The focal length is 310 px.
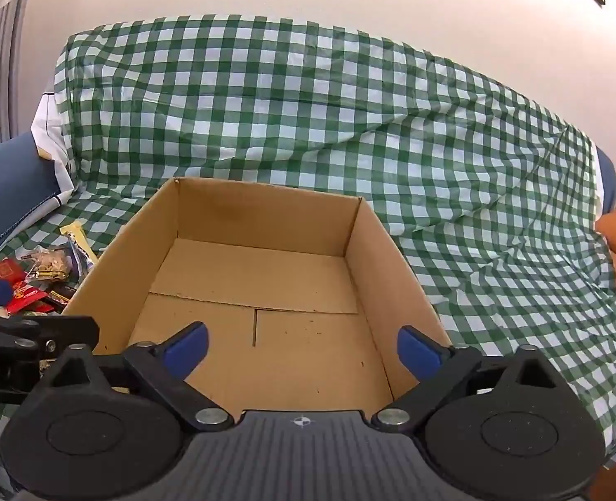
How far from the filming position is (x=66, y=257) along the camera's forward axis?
14.20 inches

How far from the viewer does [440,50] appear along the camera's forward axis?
69.4 cm

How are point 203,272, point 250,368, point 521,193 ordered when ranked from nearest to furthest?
point 250,368, point 203,272, point 521,193

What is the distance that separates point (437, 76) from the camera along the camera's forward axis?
0.631m

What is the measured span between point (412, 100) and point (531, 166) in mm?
415

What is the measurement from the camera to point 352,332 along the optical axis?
0.353 m

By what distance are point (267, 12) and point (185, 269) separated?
2.265 ft

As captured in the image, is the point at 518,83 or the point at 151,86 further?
the point at 518,83

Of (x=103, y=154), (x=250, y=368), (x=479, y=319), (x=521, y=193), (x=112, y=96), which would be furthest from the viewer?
(x=521, y=193)

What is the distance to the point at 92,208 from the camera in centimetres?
51.4

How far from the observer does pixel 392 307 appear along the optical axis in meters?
0.308

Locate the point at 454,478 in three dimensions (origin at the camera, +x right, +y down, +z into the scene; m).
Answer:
(0.025, 0.038, 0.037)

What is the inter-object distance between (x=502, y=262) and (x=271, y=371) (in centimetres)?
61.7

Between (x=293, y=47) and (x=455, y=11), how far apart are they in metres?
0.548

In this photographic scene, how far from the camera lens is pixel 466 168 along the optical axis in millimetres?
679

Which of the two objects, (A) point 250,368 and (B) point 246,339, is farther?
(B) point 246,339

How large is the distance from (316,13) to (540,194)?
32.17 inches

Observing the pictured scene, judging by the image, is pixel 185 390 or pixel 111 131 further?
pixel 111 131

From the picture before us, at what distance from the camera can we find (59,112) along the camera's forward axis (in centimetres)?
46.5

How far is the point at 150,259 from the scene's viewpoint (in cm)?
34.0

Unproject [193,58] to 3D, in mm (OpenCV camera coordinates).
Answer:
(-253, -427, 556)

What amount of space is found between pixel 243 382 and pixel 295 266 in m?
0.206

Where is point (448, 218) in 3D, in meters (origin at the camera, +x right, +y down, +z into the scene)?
(0.310, -0.071, 0.628)
